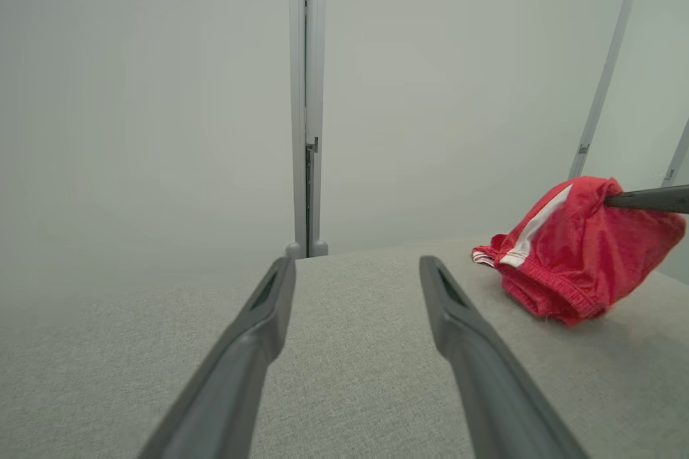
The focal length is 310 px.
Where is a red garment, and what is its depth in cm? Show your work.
Pixel: (575, 257)
Endpoints: (543, 196), (625, 295)
Apparent size = sqrt((625 - 543)^2 + (295 - 196)^2) = 129 px
True size: about 13.5 cm
Depth = focal length * true size / apparent size = 310 * 13.5 / 129 = 32.4 cm
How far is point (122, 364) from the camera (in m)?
0.263
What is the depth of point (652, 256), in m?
0.317
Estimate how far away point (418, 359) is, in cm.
28.3
